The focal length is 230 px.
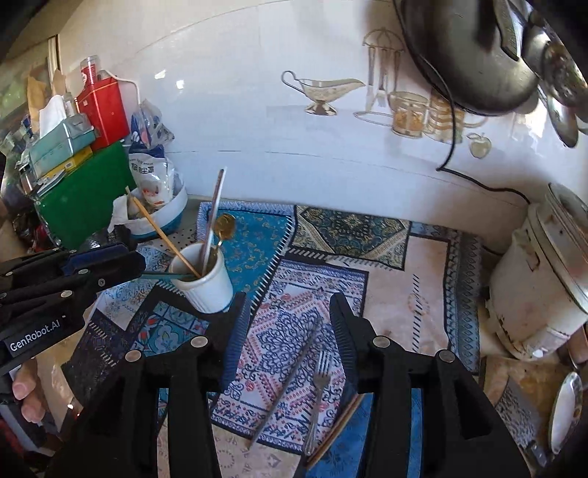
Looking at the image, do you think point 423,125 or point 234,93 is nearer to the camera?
point 423,125

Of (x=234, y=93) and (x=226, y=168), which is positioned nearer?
(x=234, y=93)

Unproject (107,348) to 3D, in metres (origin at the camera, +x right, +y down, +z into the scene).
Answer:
(-0.353, 0.207, 0.302)

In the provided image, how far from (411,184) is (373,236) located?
13.5 cm

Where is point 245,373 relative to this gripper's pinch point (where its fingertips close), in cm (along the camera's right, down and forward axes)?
(-6.3, 15.6, 16.3)

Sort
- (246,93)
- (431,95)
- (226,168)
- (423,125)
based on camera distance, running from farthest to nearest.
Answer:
(226,168) > (246,93) > (423,125) > (431,95)

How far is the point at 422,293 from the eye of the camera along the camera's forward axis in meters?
0.36

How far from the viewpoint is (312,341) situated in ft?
1.06

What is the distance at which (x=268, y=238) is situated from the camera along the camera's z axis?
1.605 feet

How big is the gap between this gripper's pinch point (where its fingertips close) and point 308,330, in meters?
0.23

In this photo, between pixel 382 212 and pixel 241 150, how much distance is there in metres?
0.31

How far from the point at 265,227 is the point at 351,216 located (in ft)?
0.63

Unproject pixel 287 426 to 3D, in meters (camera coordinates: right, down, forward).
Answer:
(0.000, 0.247, 0.233)

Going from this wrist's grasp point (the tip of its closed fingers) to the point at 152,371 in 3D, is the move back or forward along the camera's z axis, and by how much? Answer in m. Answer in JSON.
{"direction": "back", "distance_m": 0.067}

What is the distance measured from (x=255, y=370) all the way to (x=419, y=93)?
0.48 meters

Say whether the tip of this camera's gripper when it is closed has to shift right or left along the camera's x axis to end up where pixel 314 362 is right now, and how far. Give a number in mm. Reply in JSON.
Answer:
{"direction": "right", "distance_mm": 39}

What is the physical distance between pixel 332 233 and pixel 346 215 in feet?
0.18

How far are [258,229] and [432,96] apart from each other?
1.442 feet

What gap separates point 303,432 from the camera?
22.5cm

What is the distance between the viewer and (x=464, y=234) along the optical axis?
36.8cm

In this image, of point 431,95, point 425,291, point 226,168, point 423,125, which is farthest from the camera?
point 226,168

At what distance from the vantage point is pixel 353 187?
40.7cm

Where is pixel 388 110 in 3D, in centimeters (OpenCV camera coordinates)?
(15.8, -20.7, 28.5)

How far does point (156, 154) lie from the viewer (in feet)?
1.20

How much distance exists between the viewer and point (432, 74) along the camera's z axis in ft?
0.62

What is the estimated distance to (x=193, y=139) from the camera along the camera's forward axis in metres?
0.44

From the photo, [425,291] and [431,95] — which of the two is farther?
[425,291]
